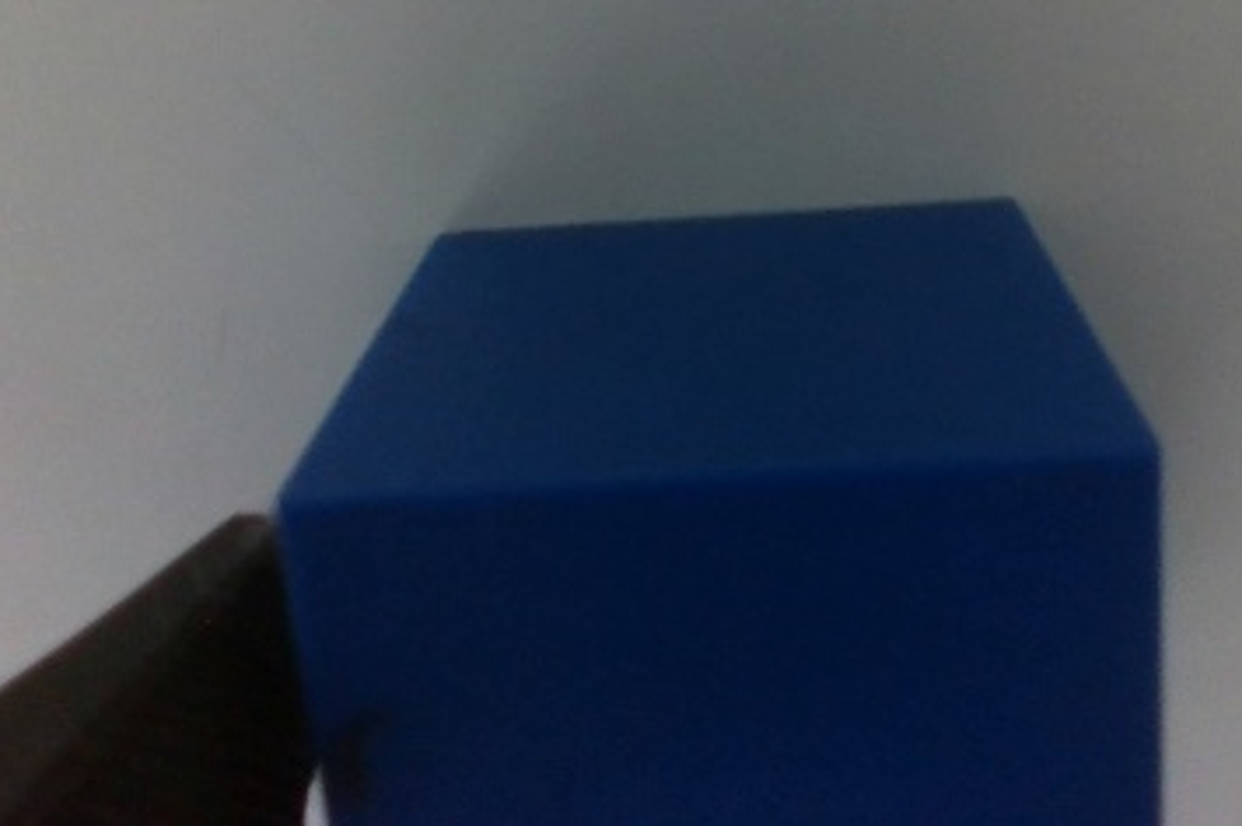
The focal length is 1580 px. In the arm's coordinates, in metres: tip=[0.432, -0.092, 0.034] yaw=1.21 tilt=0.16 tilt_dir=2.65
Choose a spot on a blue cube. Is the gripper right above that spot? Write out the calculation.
Blue cube: at (715, 509)
Spot straight below the gripper: (788, 645)
Error right in the image ≈ -0.006 m
Error up in the image ≈ 0.020 m
Image right, in the arm's axes = (cos(yaw), sin(yaw)) = (cos(1.21), sin(1.21)) = (0.353, 0.936)
Image up, in the arm's axes = (-sin(yaw), cos(yaw)) = (-0.936, 0.353)
Move = error right × image right + error up × image up = -0.006 × (0.353, 0.936) + 0.020 × (-0.936, 0.353) = (-0.021, 0.001) m
Target = tip + move = (0.432, -0.092) + (-0.021, 0.001) = (0.411, -0.091) m
Length of the move = √((-0.021)² + 0.001²) = 0.021 m
Lined up (within 0.02 m)? 0.021 ≥ 0.02, so no
